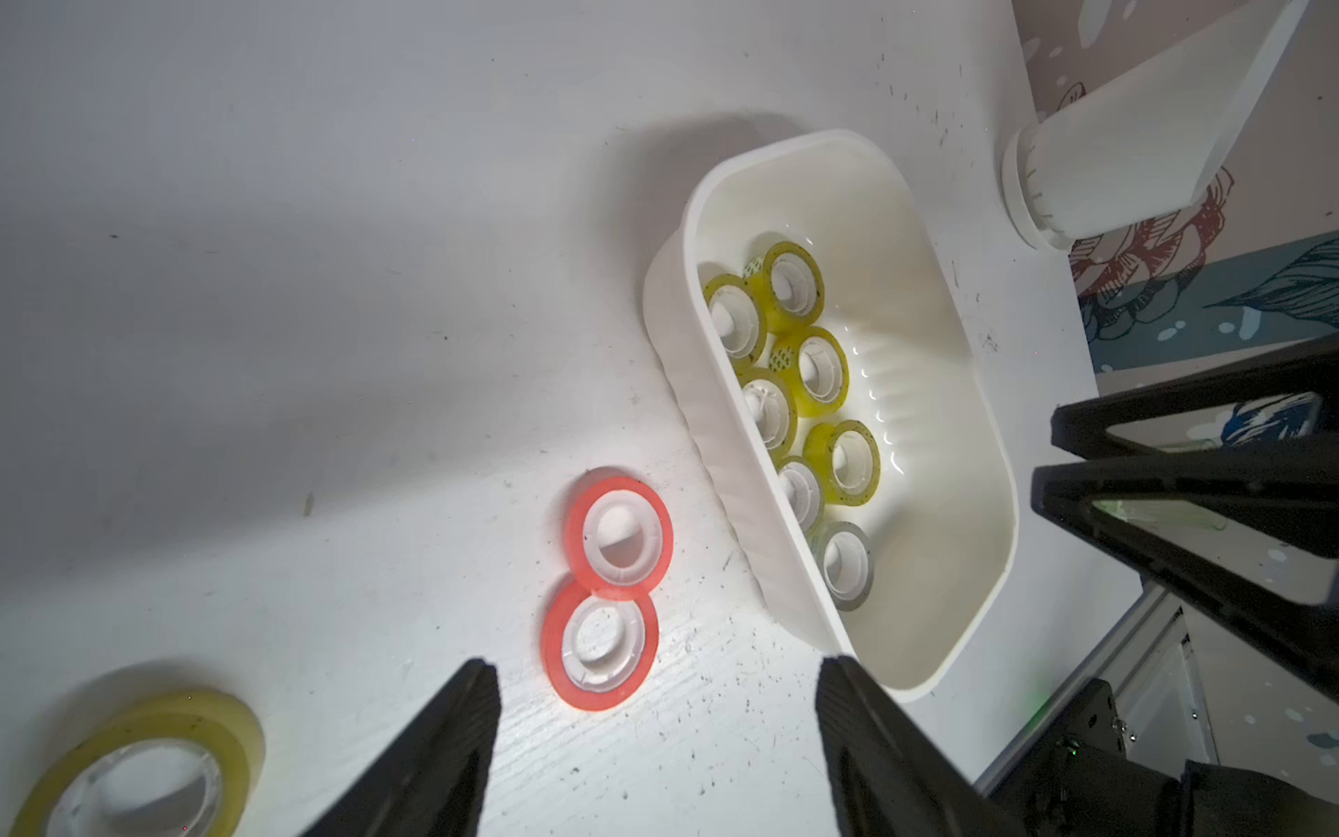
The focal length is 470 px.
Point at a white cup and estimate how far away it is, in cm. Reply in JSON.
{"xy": [1086, 180], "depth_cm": 39.2}
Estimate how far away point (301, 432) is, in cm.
17.2
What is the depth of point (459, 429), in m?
0.197
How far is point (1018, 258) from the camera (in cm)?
44.2
